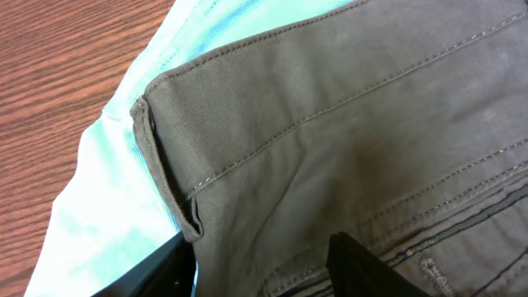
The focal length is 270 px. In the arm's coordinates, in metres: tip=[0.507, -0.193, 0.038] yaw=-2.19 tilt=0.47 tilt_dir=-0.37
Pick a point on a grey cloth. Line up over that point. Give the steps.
Grey cloth: at (341, 124)
Where the gripper would land: (268, 226)
Offset right in the image ≈ 0.033 m
Offset up in the image ≈ 0.047 m
Image right, in the arm's axes = (cos(yaw), sin(yaw)) = (cos(-2.19), sin(-2.19)) = (-0.580, -0.814)
Image up, in the arm's axes = (-sin(yaw), cos(yaw)) = (0.814, -0.580)
Move = offset right × image right + offset up × image up = 0.033 × (-0.580, -0.814) + 0.047 × (0.814, -0.580) = (0.019, -0.054) m
Target = tip + move = (0.507, -0.193) + (0.019, -0.054) = (0.526, -0.247) m
Distance to move = √(0.019² + (-0.054)²) = 0.057 m
Already lined up (within 0.02 m)? 0.057 ≥ 0.02, so no
